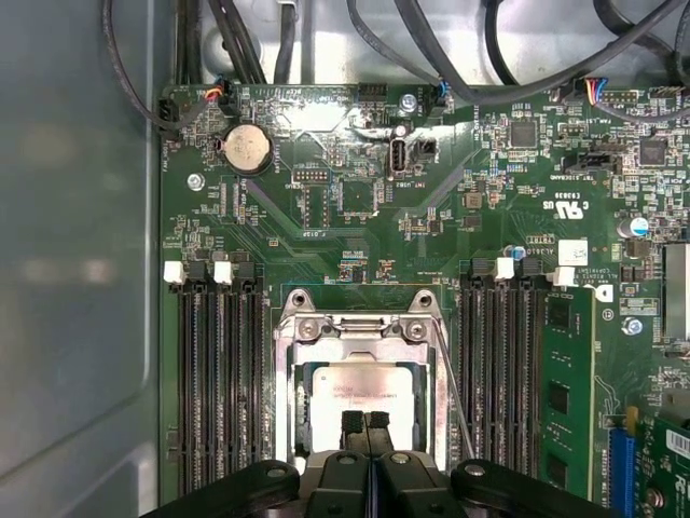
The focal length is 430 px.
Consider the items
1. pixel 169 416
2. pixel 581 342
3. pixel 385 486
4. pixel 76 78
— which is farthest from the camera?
pixel 169 416

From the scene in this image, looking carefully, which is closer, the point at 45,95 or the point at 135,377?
the point at 45,95

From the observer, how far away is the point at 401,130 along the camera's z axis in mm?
179

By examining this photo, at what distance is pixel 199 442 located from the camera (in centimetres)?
18.8

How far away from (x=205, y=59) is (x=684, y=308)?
0.243 meters

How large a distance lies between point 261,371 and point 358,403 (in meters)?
0.045

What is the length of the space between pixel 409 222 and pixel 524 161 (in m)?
0.059

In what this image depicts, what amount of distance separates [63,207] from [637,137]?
22.9cm

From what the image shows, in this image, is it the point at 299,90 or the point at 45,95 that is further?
the point at 299,90

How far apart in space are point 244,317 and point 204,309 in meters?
0.018

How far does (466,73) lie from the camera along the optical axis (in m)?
0.203

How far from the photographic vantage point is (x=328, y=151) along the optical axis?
0.190 meters

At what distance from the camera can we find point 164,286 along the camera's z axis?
188 millimetres

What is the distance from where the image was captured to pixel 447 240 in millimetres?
190

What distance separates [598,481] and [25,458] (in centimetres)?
21.8

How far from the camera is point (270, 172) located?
190 millimetres

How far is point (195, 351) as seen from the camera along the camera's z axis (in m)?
0.189

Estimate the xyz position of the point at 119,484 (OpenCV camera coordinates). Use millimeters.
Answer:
(-86, 85, 163)

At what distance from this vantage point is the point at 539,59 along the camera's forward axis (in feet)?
0.666

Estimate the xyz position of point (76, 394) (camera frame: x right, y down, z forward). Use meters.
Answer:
(-0.086, 0.042, 0.136)

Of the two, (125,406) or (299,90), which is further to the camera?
(299,90)

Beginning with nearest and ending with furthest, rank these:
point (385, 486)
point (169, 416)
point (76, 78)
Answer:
point (385, 486) < point (76, 78) < point (169, 416)

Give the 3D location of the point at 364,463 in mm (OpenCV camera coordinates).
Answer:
(6, 52, 111)
